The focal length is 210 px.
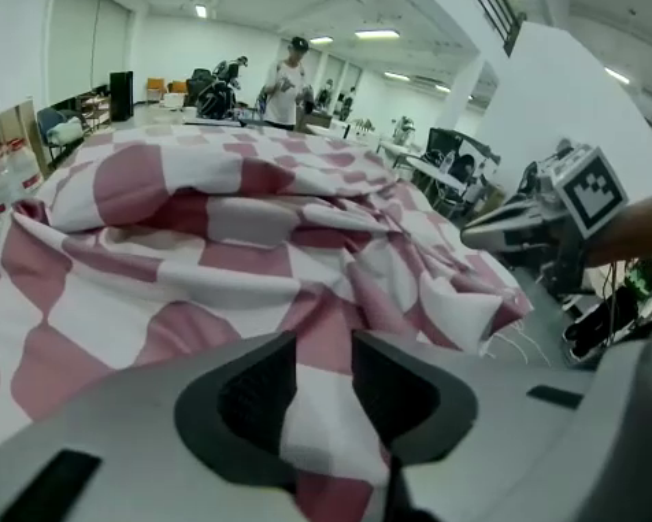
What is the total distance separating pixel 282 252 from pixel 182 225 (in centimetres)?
12.2

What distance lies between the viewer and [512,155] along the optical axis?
2255 millimetres

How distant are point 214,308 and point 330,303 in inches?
4.38

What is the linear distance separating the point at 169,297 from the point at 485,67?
4.478 meters

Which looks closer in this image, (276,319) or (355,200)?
(276,319)

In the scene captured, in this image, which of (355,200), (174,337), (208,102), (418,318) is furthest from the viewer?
(208,102)

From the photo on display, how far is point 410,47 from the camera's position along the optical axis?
106.63 inches

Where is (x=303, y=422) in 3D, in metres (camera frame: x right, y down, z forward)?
(-0.016, 0.117, 0.132)

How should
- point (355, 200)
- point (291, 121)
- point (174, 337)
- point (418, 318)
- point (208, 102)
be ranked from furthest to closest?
point (291, 121) → point (208, 102) → point (355, 200) → point (418, 318) → point (174, 337)

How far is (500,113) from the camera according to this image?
2.213m

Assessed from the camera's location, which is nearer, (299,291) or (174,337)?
(174,337)

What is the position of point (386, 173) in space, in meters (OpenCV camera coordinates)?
(0.142, -0.200, 0.437)

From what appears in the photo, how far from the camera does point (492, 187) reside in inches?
92.39

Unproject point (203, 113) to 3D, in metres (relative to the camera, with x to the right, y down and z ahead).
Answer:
(-1.078, -1.250, 1.349)

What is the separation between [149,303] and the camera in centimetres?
14.2

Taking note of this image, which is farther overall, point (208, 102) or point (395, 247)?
point (208, 102)

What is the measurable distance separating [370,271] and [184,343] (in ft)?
0.691

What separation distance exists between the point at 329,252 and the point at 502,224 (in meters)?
0.213

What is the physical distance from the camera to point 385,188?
0.405 m

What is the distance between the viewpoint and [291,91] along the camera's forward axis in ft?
5.329

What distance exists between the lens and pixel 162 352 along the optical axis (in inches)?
4.96

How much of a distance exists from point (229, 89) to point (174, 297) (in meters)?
1.921

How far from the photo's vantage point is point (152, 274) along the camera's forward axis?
0.504 feet
